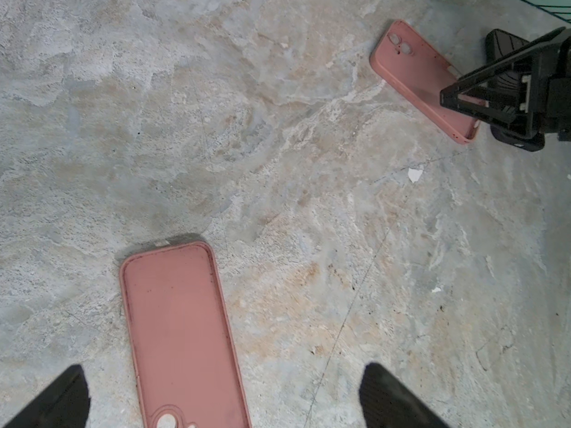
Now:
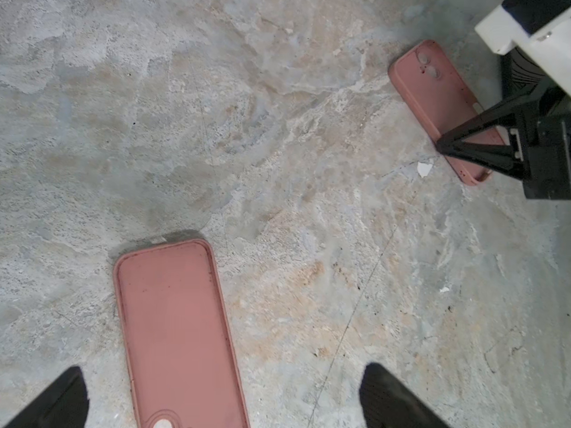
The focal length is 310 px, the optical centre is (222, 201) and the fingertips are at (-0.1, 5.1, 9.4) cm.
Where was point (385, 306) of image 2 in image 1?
[379, 305]
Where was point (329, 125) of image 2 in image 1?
[323, 134]
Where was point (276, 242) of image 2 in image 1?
[273, 244]
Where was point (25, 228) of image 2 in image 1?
[36, 232]
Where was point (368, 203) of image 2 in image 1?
[361, 208]
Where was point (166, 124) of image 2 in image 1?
[168, 133]
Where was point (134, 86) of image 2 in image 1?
[139, 99]
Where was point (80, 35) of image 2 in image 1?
[88, 51]
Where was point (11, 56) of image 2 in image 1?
[23, 71]
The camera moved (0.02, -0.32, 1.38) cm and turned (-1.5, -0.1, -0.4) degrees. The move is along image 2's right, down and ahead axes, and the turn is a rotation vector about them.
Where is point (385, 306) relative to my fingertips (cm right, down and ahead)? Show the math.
Same point in image 1: (379, 305)
Lens distortion: small
With the camera's turn undone = (379, 305) rotated by (1.5, 0.1, 0.4) degrees = (378, 297)
Disparity in y = 297 - 306 = -9 px, too small to triangulate
Depth ≈ 27.6 cm
Right of the camera ≈ 14.6 cm
Down from the camera ≈ 8.7 cm
Offset = (right, down, depth) - fingertips = (14.6, 8.7, 27.6) - (-0.1, 5.1, 9.4) = (14.7, 3.6, 18.2) cm
Is that point where the fingertips would close? no
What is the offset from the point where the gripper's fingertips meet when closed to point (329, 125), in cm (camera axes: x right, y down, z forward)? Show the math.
Same point in image 1: (323, 134)
Lens distortion: small
With the camera's turn undone = (323, 134) rotated by (1.5, 0.1, 0.4) degrees = (325, 126)
Disparity in x = 325 - 329 = -4 px, too small to triangulate
Depth ≈ 29.8 cm
Right of the camera ≈ 10.3 cm
Down from the camera ≈ -6.8 cm
Offset = (right, down, depth) - fingertips = (10.3, -6.8, 29.8) - (-0.1, 5.1, 9.4) = (10.4, -11.9, 20.4) cm
Is that point where the fingertips would close? no
